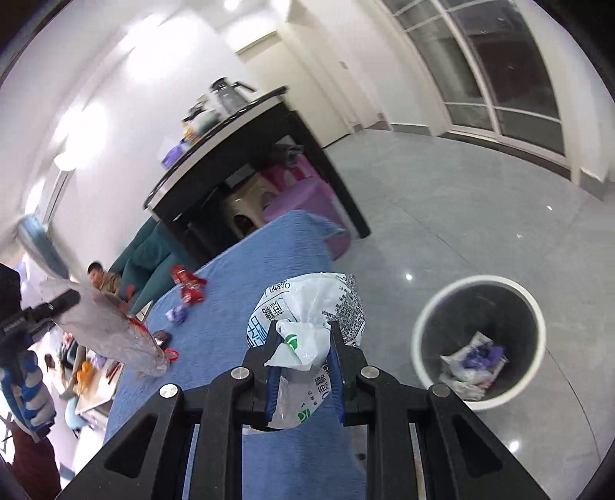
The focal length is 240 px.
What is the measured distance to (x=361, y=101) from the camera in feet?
8.490

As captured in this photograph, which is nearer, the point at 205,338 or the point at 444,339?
the point at 205,338

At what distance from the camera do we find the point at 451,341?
0.412 m

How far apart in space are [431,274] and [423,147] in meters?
1.263

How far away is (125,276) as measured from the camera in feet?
5.550

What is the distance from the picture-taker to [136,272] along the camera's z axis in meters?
1.692

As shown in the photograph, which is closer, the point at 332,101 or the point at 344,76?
the point at 344,76

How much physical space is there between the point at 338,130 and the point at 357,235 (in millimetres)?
2566

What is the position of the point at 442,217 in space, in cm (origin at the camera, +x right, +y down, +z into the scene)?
(59.8, -21.4, 88.2)

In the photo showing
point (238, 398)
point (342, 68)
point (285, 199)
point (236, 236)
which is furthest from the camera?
point (342, 68)

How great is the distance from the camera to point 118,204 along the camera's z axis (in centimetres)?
181.7

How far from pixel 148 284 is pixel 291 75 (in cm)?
304.9

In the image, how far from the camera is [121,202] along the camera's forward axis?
1816 millimetres

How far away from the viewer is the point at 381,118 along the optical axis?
2.723 meters

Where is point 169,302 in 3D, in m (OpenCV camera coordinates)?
(-0.390, 0.102, 0.601)

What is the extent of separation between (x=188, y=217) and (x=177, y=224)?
0.449 feet

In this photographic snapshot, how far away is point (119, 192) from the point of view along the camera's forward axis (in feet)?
5.775
